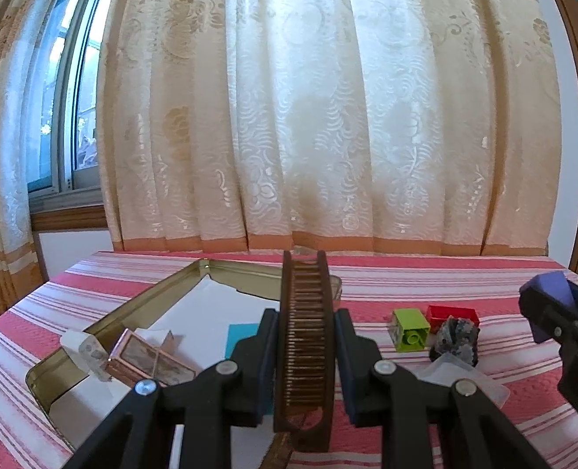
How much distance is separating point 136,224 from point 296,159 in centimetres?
37.1

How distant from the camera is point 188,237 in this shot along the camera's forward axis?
527 millimetres

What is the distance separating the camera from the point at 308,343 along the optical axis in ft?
0.34

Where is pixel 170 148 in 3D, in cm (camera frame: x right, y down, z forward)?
(-22.9, -16.8, 46.5)

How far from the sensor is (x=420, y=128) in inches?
16.55

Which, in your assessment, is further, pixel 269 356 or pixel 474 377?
pixel 474 377

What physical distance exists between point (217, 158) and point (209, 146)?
0.03 metres

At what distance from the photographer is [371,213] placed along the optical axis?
1.595 ft

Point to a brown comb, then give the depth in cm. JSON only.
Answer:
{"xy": [306, 344], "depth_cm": 10.4}

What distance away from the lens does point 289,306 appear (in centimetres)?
11.9

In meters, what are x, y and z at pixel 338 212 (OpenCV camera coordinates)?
(0.091, -0.041, 0.487)

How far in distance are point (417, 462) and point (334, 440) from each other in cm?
14.6

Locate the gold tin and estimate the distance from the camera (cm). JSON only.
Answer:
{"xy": [138, 300], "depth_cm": 25.2}

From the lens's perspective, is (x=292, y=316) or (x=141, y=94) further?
(x=141, y=94)

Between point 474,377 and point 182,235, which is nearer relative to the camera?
point 474,377

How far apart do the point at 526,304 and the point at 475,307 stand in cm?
24.5

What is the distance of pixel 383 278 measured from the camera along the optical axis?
1.342 feet

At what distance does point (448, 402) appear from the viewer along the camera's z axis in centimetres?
5.9

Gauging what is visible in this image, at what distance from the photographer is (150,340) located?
0.21 m
